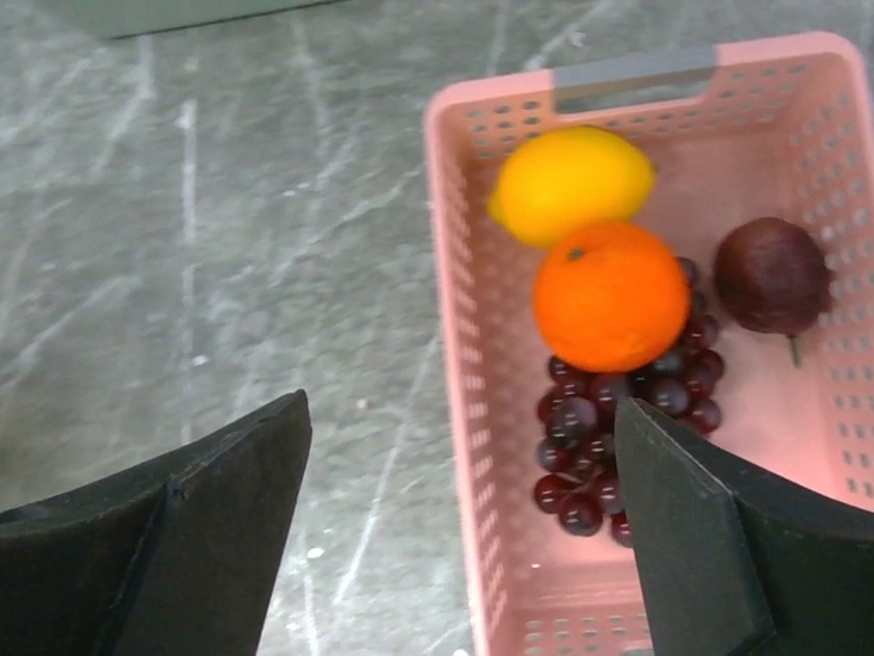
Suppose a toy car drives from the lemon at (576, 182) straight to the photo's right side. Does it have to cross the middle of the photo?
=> no
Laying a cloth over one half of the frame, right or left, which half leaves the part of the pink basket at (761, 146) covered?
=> right
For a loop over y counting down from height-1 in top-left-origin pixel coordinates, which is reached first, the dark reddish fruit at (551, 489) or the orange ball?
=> the dark reddish fruit
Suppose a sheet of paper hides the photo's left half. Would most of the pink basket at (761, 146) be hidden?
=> no
